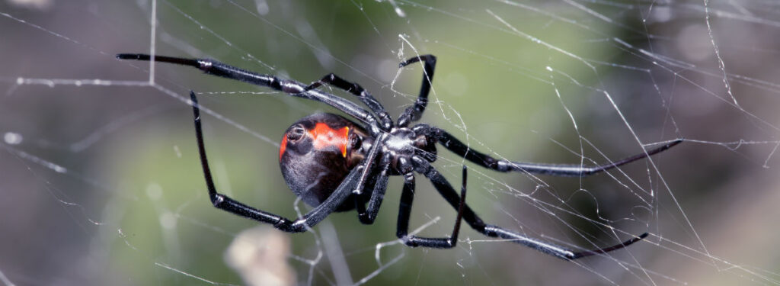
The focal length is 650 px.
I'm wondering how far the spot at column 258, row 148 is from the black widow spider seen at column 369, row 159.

~22 mm

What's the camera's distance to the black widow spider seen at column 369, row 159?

~42 mm

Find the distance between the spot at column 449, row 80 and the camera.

~60 mm

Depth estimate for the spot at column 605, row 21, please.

~60 mm

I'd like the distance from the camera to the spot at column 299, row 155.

~43 mm

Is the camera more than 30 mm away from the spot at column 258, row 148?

yes

